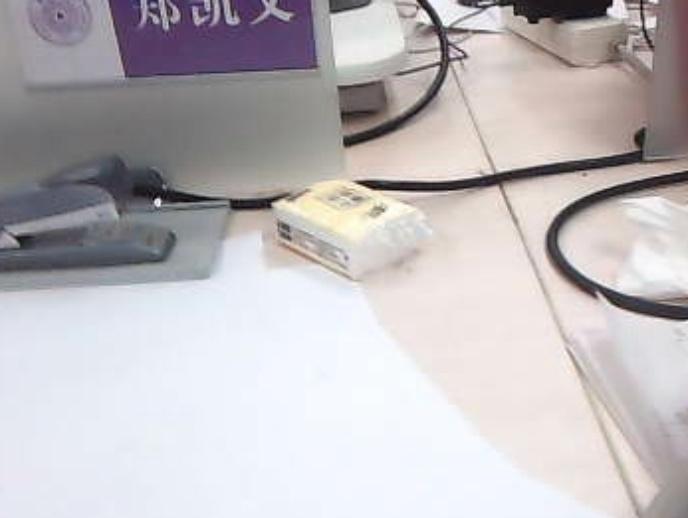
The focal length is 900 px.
Query: How far is pixel x=472, y=70 from me, looking through this camera in inches?
Result: around 32.2 in
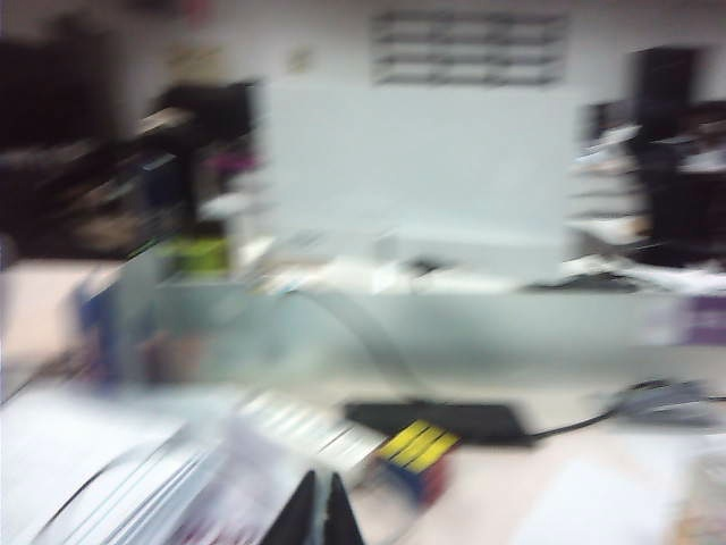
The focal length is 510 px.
Query: How far is pixel x=598, y=212 from me, looking through this camera in inches?
Result: around 157.6 in
